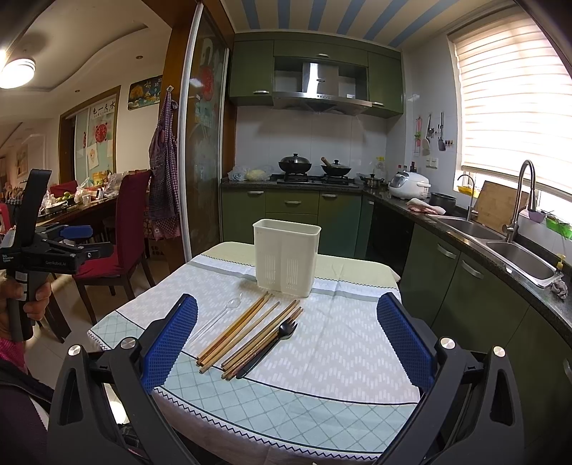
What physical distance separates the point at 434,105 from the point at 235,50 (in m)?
1.92

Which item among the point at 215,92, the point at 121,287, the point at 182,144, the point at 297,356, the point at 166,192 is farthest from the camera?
the point at 121,287

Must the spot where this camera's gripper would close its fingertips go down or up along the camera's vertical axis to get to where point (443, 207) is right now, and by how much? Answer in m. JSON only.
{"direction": "up", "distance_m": 0.217}

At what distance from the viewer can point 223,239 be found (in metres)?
2.07

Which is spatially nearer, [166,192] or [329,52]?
[166,192]

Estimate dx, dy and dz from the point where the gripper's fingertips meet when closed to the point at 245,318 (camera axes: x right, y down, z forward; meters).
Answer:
(-0.079, 0.128, 0.287)

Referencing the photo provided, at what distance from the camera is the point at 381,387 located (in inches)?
10.12

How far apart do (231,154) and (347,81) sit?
62.75 inches

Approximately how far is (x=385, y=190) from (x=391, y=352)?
1.88 m

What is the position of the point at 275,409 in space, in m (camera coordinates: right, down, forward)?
(-0.011, 0.237, 0.233)

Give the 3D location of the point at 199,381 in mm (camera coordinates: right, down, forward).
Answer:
(-130, 221, 266)

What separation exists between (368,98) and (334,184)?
95.8cm

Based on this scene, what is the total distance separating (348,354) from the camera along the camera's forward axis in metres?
0.33

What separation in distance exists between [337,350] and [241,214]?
68.44 inches

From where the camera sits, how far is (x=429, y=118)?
4.737 ft

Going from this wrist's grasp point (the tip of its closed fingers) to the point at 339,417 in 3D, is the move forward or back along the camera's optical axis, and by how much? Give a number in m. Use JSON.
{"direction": "forward", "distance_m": 0.088}

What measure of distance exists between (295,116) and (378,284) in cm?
216.3

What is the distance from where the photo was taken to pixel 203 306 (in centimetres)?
44.4

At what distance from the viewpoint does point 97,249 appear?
186 mm

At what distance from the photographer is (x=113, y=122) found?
2.06m

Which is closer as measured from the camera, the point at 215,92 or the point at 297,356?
the point at 297,356

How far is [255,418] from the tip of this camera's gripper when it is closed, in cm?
22.6

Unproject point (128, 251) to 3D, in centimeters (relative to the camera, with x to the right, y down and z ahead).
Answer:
(-93.7, 9.1, 108.9)

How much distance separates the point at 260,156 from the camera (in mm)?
2294

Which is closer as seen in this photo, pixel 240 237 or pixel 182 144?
pixel 182 144

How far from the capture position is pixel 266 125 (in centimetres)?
218.5

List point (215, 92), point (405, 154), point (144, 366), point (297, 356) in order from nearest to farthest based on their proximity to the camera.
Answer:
point (144, 366) < point (297, 356) < point (215, 92) < point (405, 154)
